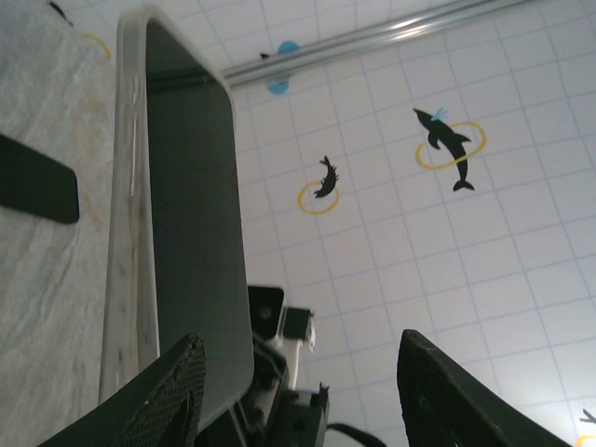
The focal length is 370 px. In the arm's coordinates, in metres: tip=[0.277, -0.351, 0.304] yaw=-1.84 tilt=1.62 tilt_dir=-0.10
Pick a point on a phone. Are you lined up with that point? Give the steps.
Phone: at (38, 186)
Spot straight below the gripper: left of the picture
Offset right in the picture ≈ -0.058 m (measured in the arm's xy plane; from this camera angle, the point appears right of the landing spot)
Offset up in the picture ≈ 0.305 m
Picture right, in the arm's axes = (cos(yaw), sin(yaw)) = (cos(-1.84), sin(-1.84)) = (-0.266, -0.964)
Picture up, in the arm's axes = (-sin(yaw), cos(yaw)) = (0.964, -0.266)
Move = offset right × picture right + offset up × picture up = -0.058 × (-0.266, -0.964) + 0.305 × (0.964, -0.266) = (0.309, -0.025) m
New position = tip + move = (0.277, -0.351) + (0.309, -0.025) = (0.586, -0.376) m
Length of the move = √(0.309² + (-0.025)²) = 0.310 m
Lined up (within 0.02 m)? 0.310 ≥ 0.02, so no
